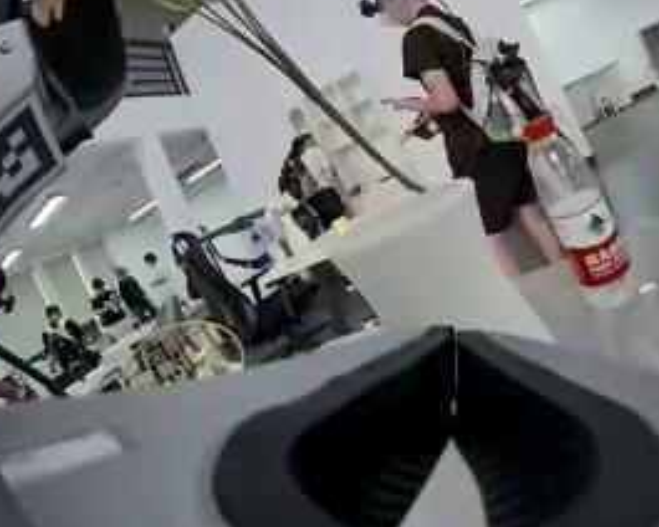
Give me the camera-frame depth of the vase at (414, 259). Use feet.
0.5
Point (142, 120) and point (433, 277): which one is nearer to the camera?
point (433, 277)
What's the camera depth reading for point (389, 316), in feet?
0.6
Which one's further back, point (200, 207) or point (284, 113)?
point (200, 207)
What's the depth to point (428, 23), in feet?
3.6
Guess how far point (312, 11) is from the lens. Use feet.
11.3
